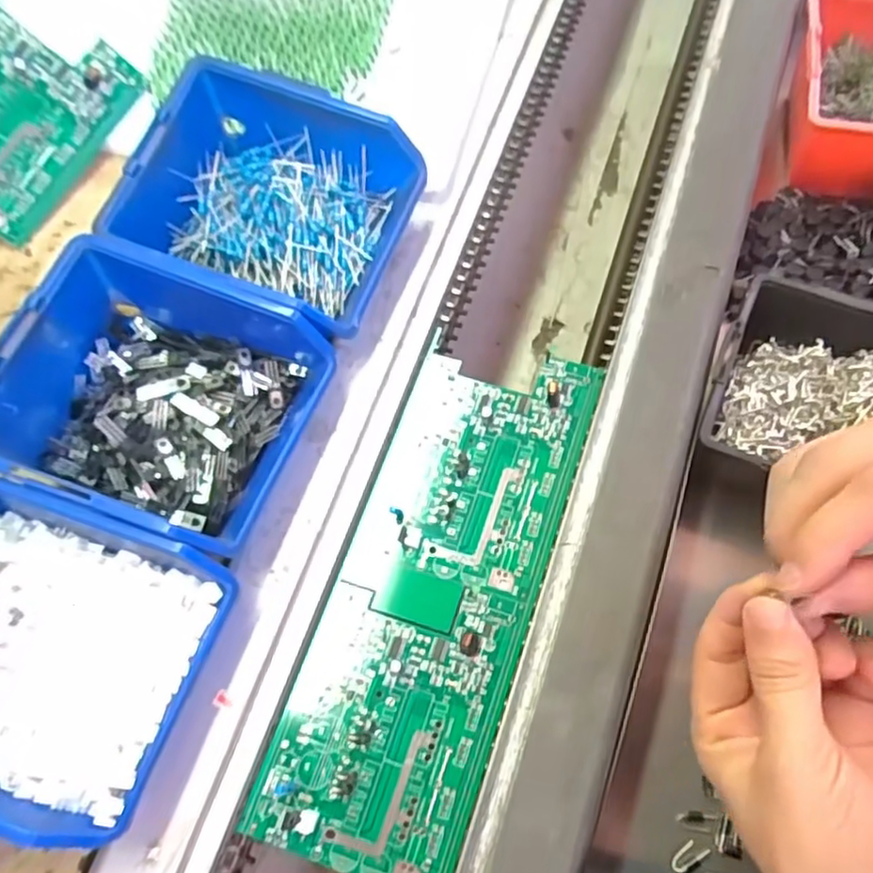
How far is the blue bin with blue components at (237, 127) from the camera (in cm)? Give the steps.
Endpoints: (148, 128), (399, 240)
Physical size ~ 14.4 cm
Apparent size = sqrt((399 - 148)**2 + (240 - 128)**2) = 275 px
Focal length ~ 660 px
Distance = focal length * physical size / apparent size = 660 * 14.4 / 275 = 34.6 cm
